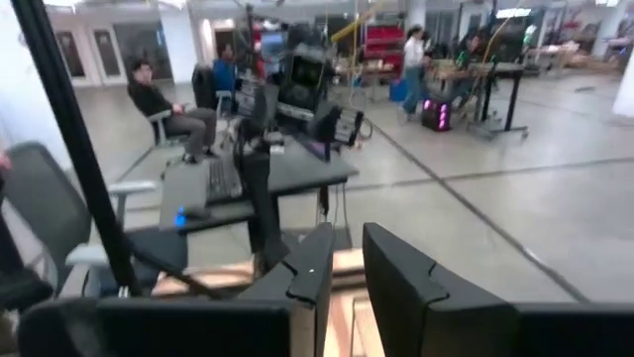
What's the depth to the surface at (408, 72) in meters? Answer in a sentence.
Relative to the camera, the surface at (408, 72) sits at a depth of 5.55 m.
Under 2 m from the camera, the surface at (457, 68)? (yes/no)
No.
Is the surface at (322, 62) less than 0.3 m from the camera? (yes/no)
No.
Is the surface at (108, 237) nearer the camera than the surface at (22, 195), or is it the reverse? Answer in a sentence.
Checking the surface at (108, 237) against the surface at (22, 195), the one with less depth is the surface at (108, 237).
Between the surface at (265, 305) and the surface at (539, 202), which is at greater depth? Answer in a sentence.
Comparing the surface at (539, 202) and the surface at (265, 305), the more distant object is the surface at (539, 202).
So how far is the surface at (457, 68) from the surface at (539, 202) in meters? Answer in a sentence.
The estimated distance from the surface at (539, 202) to the surface at (457, 68) is 2.96 m.
